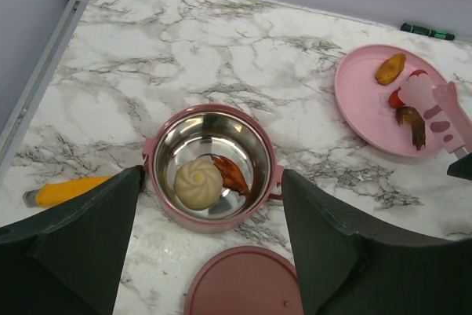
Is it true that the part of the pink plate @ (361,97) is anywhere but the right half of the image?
no
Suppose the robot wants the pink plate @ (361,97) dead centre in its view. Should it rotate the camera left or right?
right
